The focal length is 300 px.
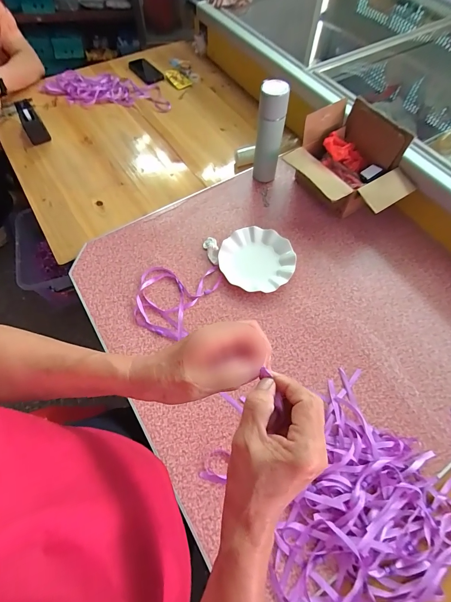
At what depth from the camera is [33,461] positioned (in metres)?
0.211

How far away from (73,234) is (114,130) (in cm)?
46.6

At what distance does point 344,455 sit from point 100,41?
9.571 feet

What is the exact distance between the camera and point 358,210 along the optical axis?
2.628ft

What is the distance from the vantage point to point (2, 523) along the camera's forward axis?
17.0 centimetres

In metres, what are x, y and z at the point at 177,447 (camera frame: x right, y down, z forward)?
(-0.091, 0.275, 0.558)

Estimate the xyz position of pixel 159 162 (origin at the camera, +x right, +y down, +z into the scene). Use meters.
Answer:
(-0.218, -0.456, 0.978)

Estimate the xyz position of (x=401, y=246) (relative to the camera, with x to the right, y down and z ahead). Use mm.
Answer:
(449, -140, 760)

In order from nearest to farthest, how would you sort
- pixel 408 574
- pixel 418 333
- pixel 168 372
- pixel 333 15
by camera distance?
1. pixel 168 372
2. pixel 408 574
3. pixel 418 333
4. pixel 333 15

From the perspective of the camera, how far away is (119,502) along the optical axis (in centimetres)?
27.7

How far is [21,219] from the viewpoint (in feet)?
4.628

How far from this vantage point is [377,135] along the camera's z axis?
2.368 ft

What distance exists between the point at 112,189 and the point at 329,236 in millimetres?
662

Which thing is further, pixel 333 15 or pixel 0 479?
pixel 333 15

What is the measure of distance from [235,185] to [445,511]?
2.806 feet

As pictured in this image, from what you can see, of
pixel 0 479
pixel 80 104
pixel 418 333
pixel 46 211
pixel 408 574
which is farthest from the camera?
pixel 80 104

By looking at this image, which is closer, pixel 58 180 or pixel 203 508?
pixel 203 508

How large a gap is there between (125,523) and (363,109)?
91.0cm

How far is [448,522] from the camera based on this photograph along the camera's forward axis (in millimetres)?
505

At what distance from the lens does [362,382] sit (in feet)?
2.024

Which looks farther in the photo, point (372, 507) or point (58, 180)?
point (58, 180)

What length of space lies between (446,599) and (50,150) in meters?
1.464

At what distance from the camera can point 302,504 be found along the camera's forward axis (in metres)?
0.512
